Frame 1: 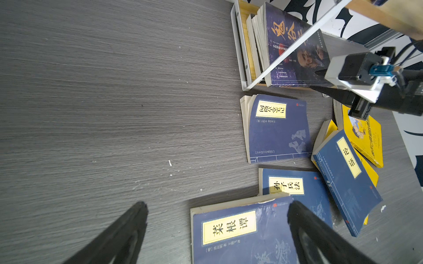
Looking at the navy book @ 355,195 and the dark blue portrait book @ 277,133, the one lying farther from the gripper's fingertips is the navy book.
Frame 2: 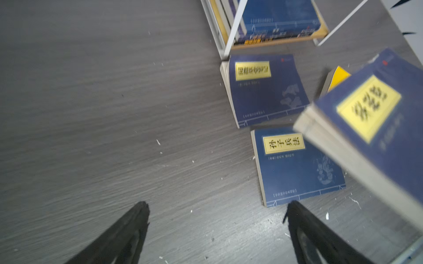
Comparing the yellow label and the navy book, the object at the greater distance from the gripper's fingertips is the navy book.
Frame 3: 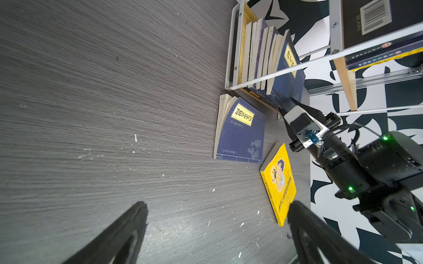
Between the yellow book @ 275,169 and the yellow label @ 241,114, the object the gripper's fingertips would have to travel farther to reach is the yellow book.
